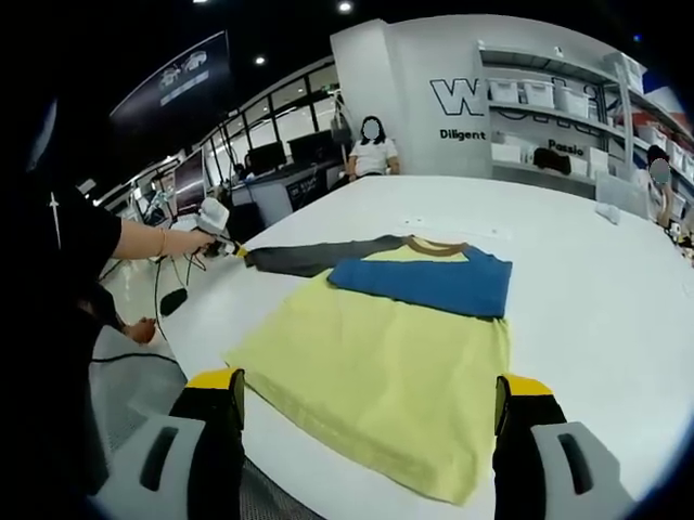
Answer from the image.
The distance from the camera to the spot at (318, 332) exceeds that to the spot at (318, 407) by 99 millimeters.
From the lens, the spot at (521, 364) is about 207 millimeters away.
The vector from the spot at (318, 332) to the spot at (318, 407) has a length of 118 millimeters.
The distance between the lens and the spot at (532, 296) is 288 millimeters.
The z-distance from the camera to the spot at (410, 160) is 2424 millimeters.
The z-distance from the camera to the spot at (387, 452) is 165 millimeters.
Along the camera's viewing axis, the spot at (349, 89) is 1997 millimeters out.
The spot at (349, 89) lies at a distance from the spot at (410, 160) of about 1138 millimeters.
